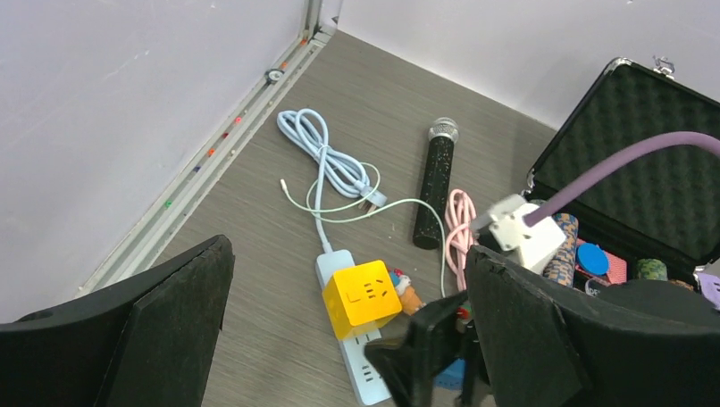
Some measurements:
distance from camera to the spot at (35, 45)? 27.4 centimeters.
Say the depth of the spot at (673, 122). 51.8 centimeters.
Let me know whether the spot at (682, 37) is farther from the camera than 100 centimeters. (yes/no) No.
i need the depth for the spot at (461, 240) 52.6 centimeters.
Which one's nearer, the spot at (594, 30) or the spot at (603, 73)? The spot at (603, 73).
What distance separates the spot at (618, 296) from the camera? 19.0 centimeters.
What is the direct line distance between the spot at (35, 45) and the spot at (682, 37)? 81.3 centimeters.
